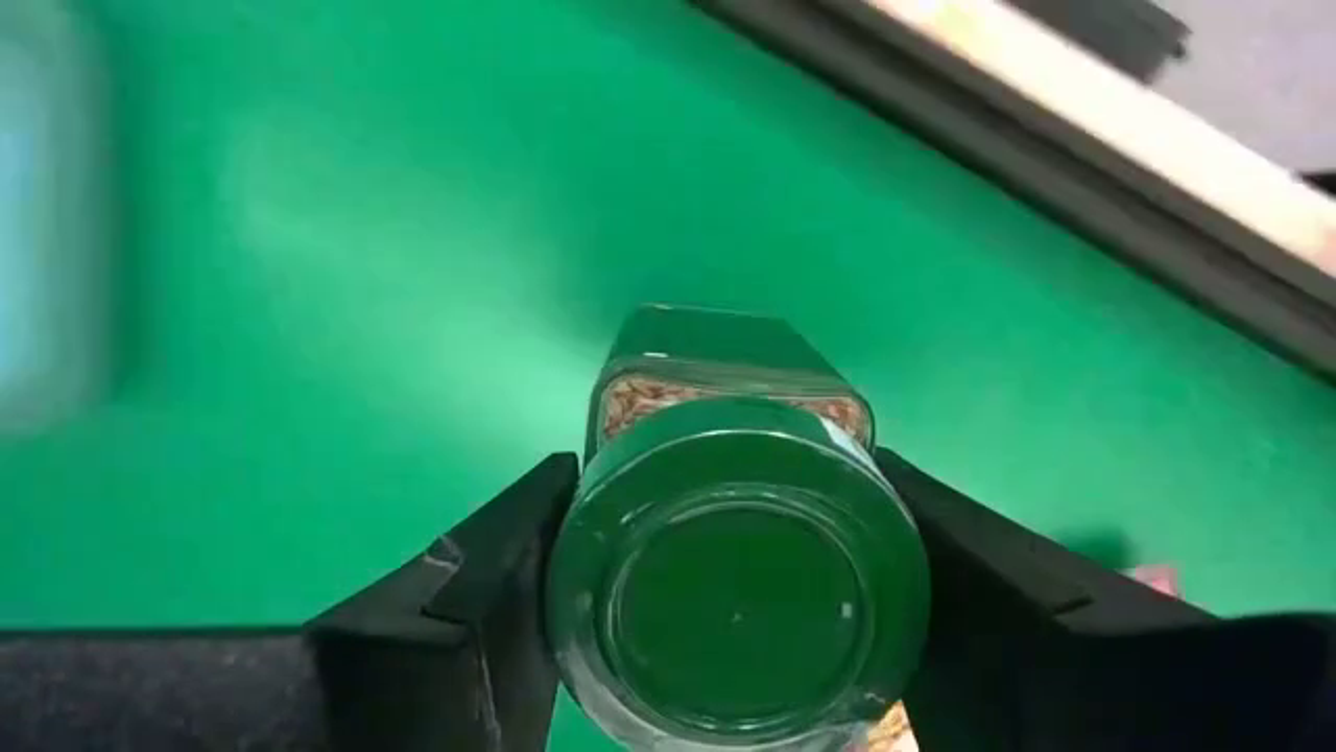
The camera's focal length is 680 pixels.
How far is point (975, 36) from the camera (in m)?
0.190
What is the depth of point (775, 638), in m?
0.074
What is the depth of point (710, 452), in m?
0.072
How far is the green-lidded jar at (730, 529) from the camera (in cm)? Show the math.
Actual size ≈ 3.9 cm
Edge pixels: (560, 529), (917, 529)
Size in pixels = 917 - 560 = 357 px
Depth = focal length * actual size / size in pixels = 680 * 3.9 / 357 = 7.4 cm
